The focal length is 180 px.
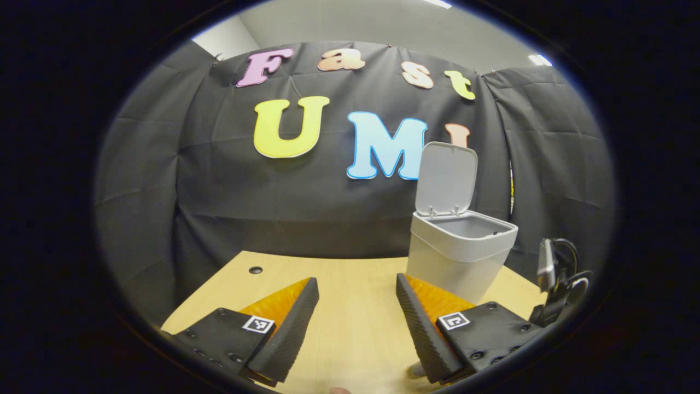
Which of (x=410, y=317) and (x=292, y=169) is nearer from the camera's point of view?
(x=410, y=317)

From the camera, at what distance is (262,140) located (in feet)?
2.004

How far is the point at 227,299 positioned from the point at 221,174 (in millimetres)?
575

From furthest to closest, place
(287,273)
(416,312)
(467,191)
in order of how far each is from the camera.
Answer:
(287,273) → (467,191) → (416,312)

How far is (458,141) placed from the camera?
26.20 inches

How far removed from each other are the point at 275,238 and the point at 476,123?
1223 mm

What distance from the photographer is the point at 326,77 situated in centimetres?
58.3

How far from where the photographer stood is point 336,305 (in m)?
0.408

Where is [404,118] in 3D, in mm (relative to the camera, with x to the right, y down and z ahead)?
(238, -415, 650)

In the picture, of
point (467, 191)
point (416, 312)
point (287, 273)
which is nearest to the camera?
point (416, 312)

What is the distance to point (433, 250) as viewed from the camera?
1.025 feet

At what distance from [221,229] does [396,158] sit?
0.863m

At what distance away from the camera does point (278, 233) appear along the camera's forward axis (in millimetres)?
687

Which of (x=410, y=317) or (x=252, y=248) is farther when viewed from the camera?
(x=252, y=248)

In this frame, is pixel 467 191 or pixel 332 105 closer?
pixel 467 191

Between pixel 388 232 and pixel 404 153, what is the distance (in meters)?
0.382

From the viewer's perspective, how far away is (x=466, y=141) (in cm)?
68.5

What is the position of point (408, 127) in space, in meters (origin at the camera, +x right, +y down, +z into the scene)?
(0.243, -0.356, 0.639)

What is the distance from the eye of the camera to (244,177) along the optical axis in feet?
2.077

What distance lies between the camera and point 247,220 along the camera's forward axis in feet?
2.182

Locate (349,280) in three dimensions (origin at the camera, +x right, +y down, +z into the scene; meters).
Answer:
(-0.002, 0.299, 0.537)

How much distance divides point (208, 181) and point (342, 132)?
2.160ft

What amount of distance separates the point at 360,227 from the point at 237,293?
54.4 centimetres
